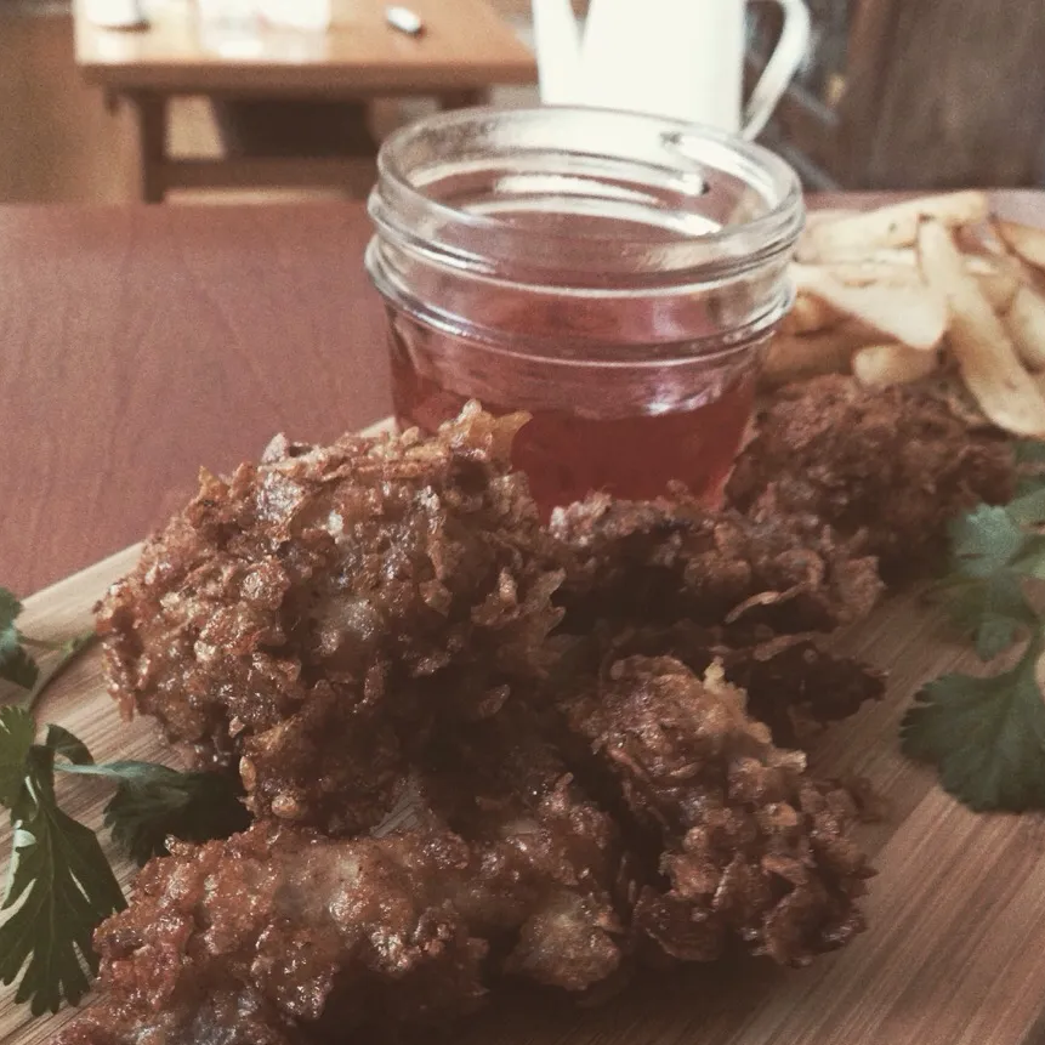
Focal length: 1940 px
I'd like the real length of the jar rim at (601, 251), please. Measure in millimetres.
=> about 71 mm
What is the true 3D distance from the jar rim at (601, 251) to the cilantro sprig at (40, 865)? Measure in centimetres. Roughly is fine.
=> about 13 cm
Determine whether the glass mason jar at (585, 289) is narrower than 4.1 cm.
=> no
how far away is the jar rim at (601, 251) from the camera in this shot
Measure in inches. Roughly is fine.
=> about 12 in
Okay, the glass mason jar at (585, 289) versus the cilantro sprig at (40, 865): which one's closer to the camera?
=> the cilantro sprig
